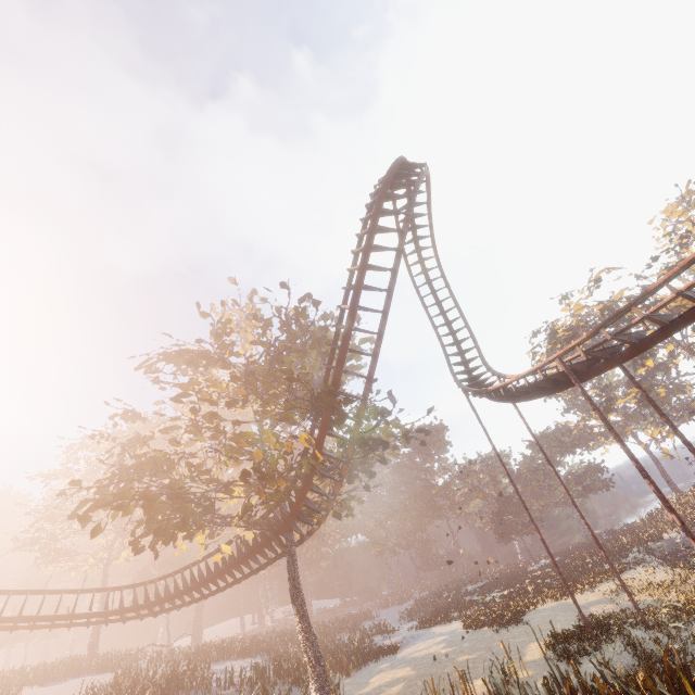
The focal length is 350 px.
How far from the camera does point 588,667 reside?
12.1 m

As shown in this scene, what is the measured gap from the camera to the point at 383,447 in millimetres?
17281

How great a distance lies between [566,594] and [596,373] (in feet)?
66.0

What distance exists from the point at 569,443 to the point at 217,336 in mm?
68390

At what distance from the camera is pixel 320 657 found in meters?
14.4

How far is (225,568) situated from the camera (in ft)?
63.6

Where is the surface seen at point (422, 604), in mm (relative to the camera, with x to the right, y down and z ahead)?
(9258, 31503, 42625)

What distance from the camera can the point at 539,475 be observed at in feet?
213

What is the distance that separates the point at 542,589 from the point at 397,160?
31.6 metres

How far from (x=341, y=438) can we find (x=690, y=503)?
49269mm

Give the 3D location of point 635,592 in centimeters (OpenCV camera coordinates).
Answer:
(1701, 1445, 2050)

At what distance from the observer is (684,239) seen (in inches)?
1857

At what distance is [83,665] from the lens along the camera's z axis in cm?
3297

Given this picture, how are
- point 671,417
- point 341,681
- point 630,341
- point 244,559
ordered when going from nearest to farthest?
point 630,341
point 244,559
point 341,681
point 671,417

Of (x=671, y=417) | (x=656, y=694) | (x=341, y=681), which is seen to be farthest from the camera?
(x=671, y=417)

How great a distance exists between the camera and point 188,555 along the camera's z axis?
1972 inches

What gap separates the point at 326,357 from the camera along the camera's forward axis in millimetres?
22438

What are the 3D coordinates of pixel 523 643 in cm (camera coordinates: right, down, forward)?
(871, 1461, 1716)

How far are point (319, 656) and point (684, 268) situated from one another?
60.7 feet

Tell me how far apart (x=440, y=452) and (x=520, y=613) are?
47035 millimetres

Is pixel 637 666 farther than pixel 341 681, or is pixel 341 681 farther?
pixel 341 681

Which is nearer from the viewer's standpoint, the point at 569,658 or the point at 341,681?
the point at 569,658

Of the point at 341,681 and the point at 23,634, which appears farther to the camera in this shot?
the point at 23,634
